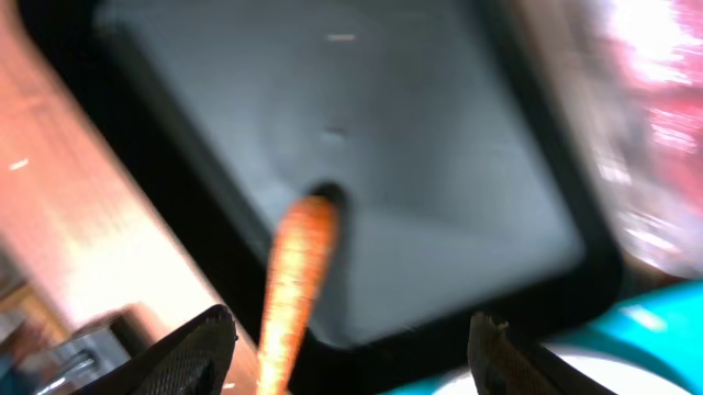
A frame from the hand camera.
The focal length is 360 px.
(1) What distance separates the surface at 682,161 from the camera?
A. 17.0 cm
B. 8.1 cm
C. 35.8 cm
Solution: A
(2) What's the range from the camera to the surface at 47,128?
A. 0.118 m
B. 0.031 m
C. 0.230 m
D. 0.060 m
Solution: C
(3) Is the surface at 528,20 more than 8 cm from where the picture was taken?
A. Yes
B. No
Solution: A
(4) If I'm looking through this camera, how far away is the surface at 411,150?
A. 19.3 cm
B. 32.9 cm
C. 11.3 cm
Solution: A
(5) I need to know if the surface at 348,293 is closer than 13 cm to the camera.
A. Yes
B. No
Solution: B
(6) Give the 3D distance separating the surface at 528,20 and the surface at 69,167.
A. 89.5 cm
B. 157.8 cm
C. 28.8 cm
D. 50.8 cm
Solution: C
